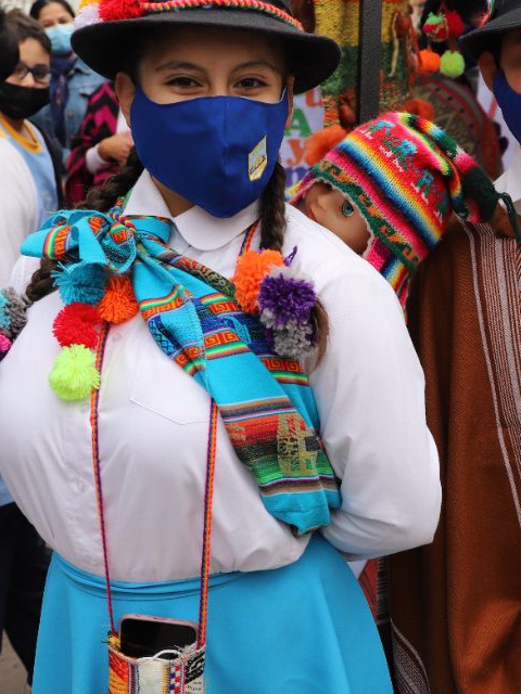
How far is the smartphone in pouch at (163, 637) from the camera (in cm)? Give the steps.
Edges: (117, 635), (198, 635)
Physical size ≈ 12.0 cm
Size in pixels = 198 - 117 = 81 px
Focal length ≈ 1040 px
Distance from the camera = focal length · physical size / size in pixels = 1040 · 12.0 / 81 = 154.1 cm
